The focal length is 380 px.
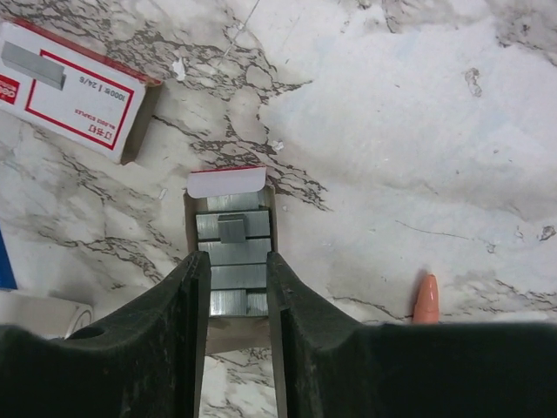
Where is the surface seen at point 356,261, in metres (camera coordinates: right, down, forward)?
(0.038, 0.026, 0.187)

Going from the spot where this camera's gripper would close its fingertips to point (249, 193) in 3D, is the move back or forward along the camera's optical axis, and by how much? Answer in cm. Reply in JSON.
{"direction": "forward", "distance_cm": 2.0}

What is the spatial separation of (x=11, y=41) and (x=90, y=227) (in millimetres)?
88

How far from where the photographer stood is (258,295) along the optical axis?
0.18 metres

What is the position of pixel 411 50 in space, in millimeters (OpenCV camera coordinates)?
(56, -67, 164)

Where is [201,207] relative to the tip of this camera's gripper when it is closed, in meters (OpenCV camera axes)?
(-0.019, -0.020, 0.026)

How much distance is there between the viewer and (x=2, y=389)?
1.18 inches

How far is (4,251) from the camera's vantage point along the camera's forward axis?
185mm

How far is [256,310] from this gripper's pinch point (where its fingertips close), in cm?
4.7

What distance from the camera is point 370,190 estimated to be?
7.04 inches

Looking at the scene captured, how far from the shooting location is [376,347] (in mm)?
33

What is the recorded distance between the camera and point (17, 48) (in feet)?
0.48

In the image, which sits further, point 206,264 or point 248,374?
point 248,374

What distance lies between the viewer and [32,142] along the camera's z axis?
17.2cm

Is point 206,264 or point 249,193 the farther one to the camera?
point 249,193

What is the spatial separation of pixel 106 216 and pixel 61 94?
6.0 cm

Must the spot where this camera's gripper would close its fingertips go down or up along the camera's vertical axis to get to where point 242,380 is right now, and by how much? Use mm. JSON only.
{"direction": "down", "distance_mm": 74}

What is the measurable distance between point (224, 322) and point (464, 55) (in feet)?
0.53

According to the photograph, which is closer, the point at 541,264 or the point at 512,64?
the point at 512,64

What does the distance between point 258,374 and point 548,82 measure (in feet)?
0.64

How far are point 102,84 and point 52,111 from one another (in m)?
0.03

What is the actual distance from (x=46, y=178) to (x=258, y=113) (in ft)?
0.36

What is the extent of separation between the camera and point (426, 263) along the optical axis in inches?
7.39

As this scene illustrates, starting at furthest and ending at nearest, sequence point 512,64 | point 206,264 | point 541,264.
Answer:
point 541,264
point 512,64
point 206,264

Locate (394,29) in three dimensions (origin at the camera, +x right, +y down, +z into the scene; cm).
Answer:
(4.8, -7.6, 16.2)

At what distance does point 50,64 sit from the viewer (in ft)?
0.49

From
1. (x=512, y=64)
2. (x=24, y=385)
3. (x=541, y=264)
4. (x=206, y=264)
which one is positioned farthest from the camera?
(x=541, y=264)
